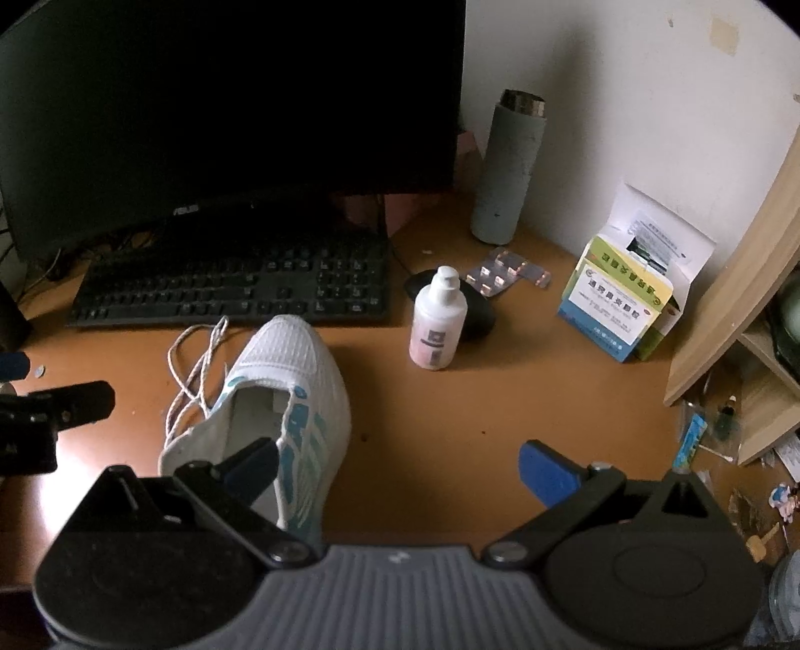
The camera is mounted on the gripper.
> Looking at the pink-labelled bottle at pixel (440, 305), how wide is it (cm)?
~4.2 cm
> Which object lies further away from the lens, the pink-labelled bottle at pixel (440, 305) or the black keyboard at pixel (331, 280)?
the black keyboard
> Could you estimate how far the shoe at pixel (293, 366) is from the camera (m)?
~0.278 m
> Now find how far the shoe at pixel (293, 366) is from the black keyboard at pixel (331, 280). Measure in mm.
~147 mm
